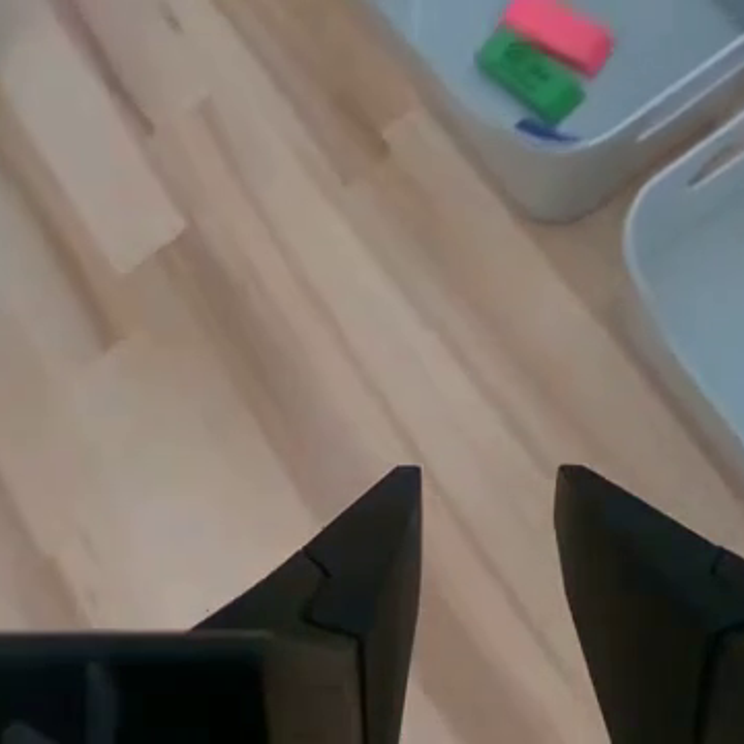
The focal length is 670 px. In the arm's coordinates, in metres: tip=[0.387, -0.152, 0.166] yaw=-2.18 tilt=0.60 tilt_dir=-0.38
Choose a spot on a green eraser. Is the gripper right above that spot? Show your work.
Green eraser: pixel (542, 58)
Where the gripper would land: (525, 515)
Offset right in the image ≈ 0.014 m
Offset up in the image ≈ 0.197 m
Image right, in the arm's axes = (cos(yaw), sin(yaw)) = (cos(-2.18), sin(-2.18)) = (-0.572, -0.820)
Image up, in the arm's axes = (-sin(yaw), cos(yaw)) = (0.820, -0.572)
Move = offset right × image right + offset up × image up = 0.014 × (-0.572, -0.820) + 0.197 × (0.820, -0.572) = (0.154, -0.124) m
Goal = tip + move = (0.387, -0.152) + (0.154, -0.124) = (0.541, -0.276) m
Length of the move = √(0.154² + (-0.124)²) = 0.198 m
Lined up (within 0.02 m)? 0.198 ≥ 0.02, so no
